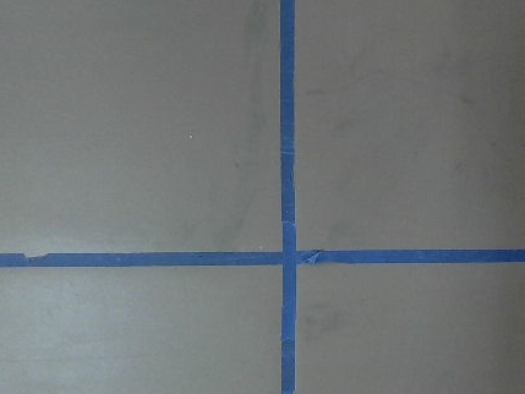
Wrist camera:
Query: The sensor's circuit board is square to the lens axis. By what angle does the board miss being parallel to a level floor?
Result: 5°
